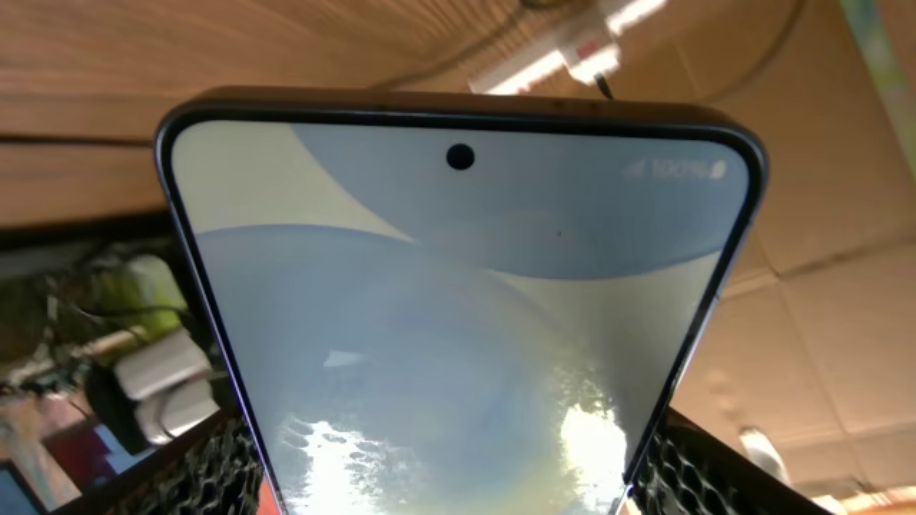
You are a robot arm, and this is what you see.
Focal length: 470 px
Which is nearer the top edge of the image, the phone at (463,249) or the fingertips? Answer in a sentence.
The phone at (463,249) is closer to the top edge than the fingertips.

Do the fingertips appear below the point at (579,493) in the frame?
No.

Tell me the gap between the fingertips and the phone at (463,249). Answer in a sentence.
The straight-line distance between the gripper tips and the phone is 5 cm.

